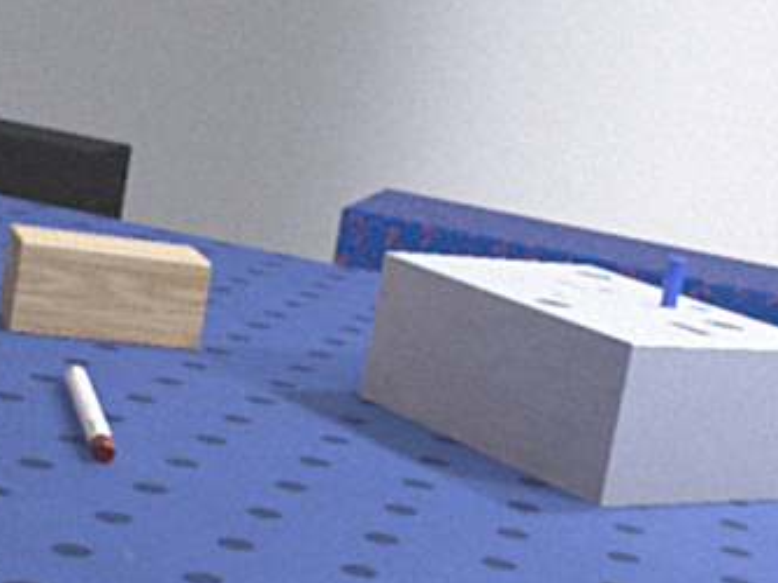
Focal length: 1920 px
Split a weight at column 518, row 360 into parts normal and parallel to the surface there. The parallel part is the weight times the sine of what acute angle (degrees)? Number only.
90

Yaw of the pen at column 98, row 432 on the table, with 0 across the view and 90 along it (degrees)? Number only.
76

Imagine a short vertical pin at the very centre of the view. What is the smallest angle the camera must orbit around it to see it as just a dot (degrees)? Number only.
81

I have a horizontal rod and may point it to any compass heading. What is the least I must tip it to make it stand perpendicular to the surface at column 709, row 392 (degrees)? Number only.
0

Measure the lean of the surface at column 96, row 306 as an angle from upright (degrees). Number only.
0

